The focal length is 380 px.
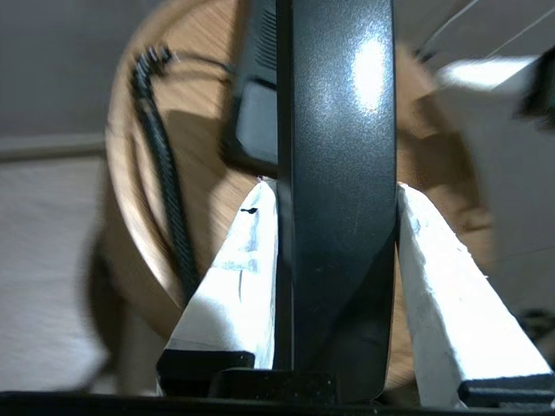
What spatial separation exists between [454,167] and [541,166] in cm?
62.0

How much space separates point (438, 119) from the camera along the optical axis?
47.8 centimetres

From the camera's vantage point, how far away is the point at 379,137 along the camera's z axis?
93mm

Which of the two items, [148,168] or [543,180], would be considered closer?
[148,168]

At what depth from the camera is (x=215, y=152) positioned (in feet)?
1.03

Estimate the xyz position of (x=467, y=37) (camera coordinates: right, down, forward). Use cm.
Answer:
(42.9, -38.5, 82.4)

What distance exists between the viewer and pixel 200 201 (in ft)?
0.96

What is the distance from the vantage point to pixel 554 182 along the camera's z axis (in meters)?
0.85

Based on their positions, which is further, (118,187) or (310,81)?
(118,187)

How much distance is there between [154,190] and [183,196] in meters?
0.02

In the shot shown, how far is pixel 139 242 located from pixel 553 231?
3.032 feet

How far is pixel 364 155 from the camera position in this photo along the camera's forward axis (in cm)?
9.3

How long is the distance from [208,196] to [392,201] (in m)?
0.22

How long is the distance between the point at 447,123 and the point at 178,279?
0.40 m

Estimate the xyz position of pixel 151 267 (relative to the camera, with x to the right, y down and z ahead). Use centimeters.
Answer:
(-8.3, 4.0, 25.5)

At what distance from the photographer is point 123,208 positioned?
0.860 feet

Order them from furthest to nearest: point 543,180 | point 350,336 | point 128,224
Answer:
point 543,180 → point 128,224 → point 350,336

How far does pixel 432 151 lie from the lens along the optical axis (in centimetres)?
45.6

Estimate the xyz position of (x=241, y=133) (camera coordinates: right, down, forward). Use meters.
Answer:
(-0.028, -0.059, 0.299)

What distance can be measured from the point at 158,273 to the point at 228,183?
93 millimetres

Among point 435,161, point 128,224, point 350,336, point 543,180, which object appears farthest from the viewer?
point 543,180

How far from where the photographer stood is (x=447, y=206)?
1.412 feet
